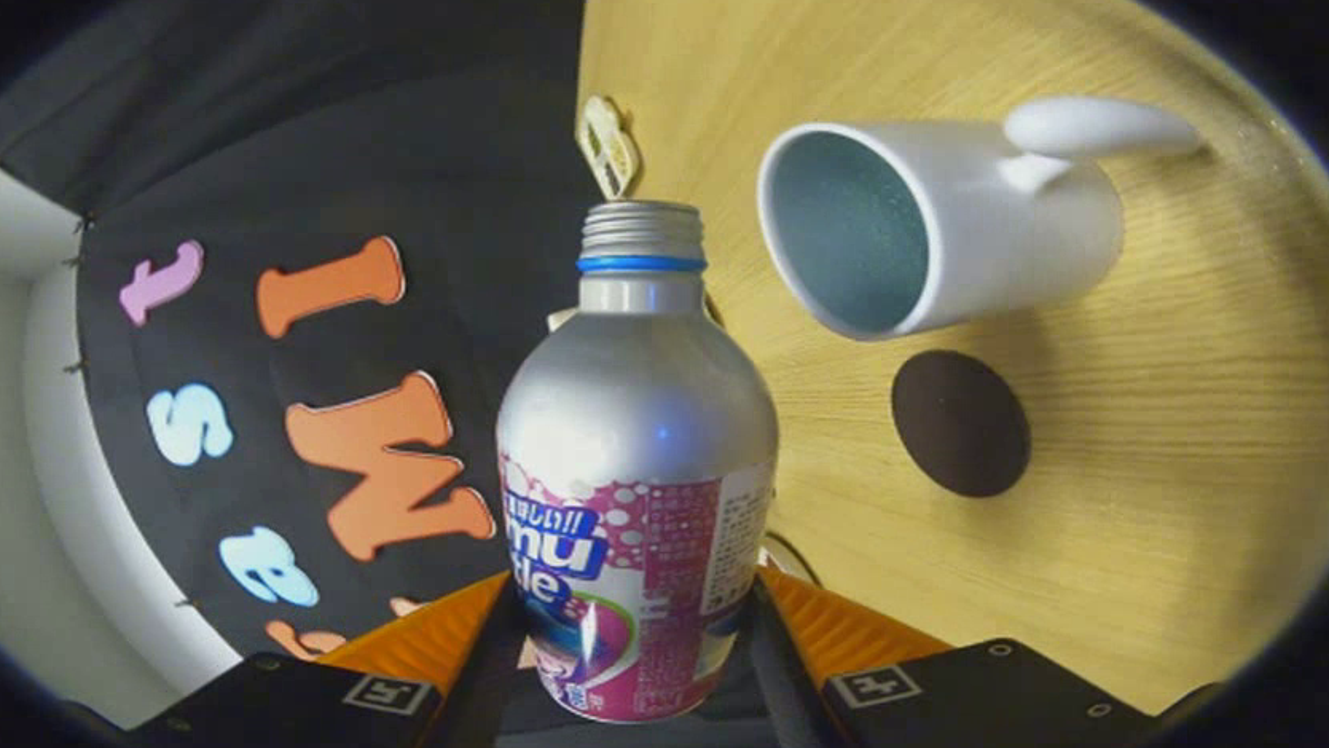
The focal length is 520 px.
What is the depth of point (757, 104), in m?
0.235
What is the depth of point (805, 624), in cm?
10.2
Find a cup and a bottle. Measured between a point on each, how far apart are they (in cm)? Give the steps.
Cup: at (944, 224), depth ≈ 7.9 cm
Bottle: at (639, 418), depth ≈ 9.4 cm
Offset in the image plane ≈ 7.1 cm
Depth offset = 9.4 - 7.9 = 1.5 cm
Straight-line distance = √(offset in the image plane² + depth offset²) = √(7.1² + 1.5²) = 7.3 cm
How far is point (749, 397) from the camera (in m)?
0.103
